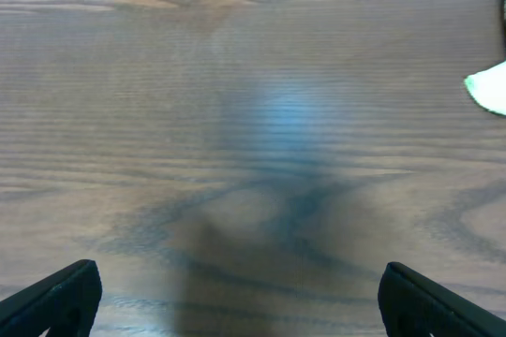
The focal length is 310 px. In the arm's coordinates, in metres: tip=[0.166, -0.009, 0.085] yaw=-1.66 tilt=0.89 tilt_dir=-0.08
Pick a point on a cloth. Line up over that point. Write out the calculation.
Cloth: pixel (499, 87)
Where the gripper would land: (236, 292)
Error right in the picture ≈ 0.207 m
Error up in the picture ≈ 0.150 m
Picture right, in the arm's axes = (cos(yaw), sin(yaw)) = (cos(-1.66), sin(-1.66)) = (-0.089, -0.996)
Picture up, in the arm's axes = (-sin(yaw), cos(yaw)) = (0.996, -0.089)
Move = error right * picture right + error up * picture up = 0.207 * (-0.089, -0.996) + 0.150 * (0.996, -0.089) = (0.131, -0.220) m
Target = tip + move = (0.166, -0.009) + (0.131, -0.220) = (0.297, -0.229) m
Distance to move = sqrt(0.131^2 + (-0.220)^2) = 0.256 m
Lined up to begin with (within 0.02 m)? 0.256 >= 0.02, so no
